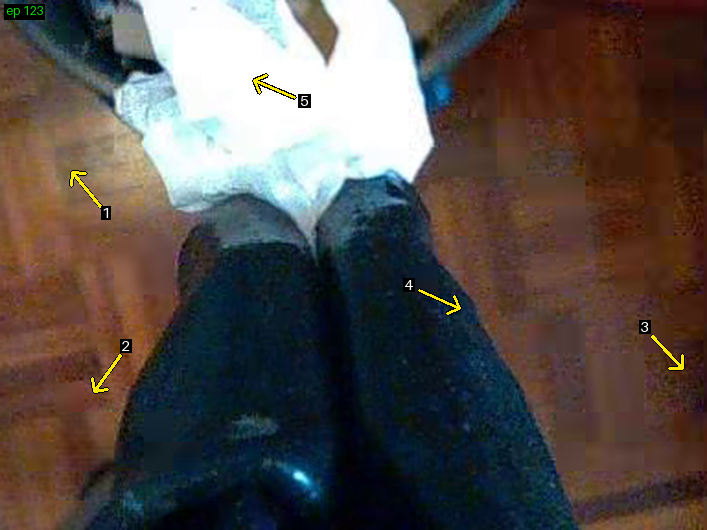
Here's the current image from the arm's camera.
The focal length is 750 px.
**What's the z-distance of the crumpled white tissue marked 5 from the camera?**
Roughly 9cm.

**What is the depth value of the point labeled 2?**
Roughly 63cm.

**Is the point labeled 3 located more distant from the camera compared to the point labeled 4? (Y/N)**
Y.

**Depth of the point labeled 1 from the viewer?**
Roughly 61cm.

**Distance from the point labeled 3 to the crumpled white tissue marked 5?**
Roughly 67cm.

